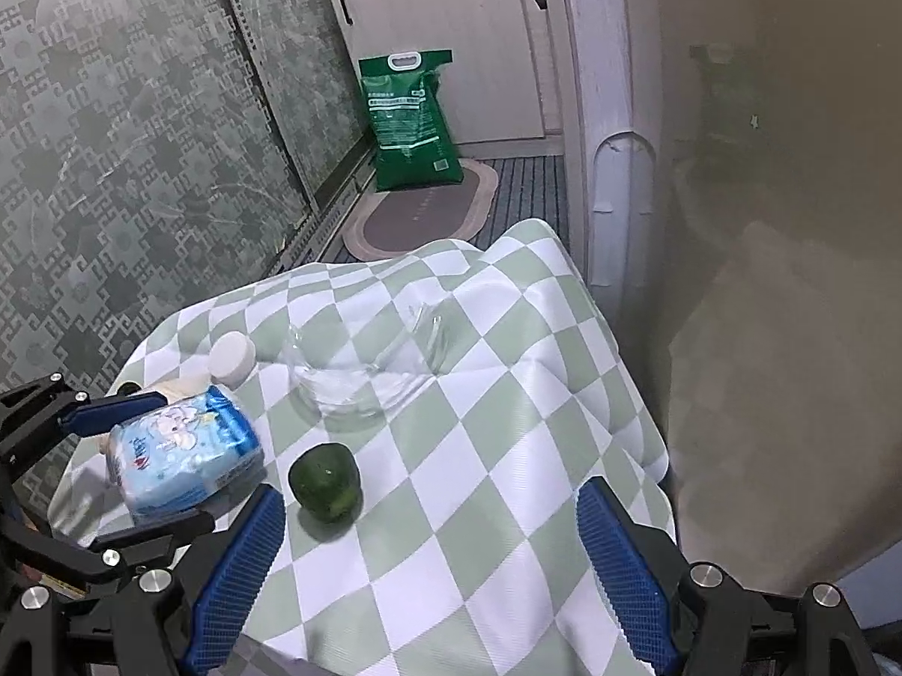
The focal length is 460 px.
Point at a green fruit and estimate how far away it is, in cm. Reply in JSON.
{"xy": [327, 482], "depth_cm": 16.7}
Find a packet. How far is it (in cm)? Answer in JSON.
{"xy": [184, 456], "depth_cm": 18.9}
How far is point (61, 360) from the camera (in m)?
0.466
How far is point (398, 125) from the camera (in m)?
1.188
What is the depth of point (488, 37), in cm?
103.3
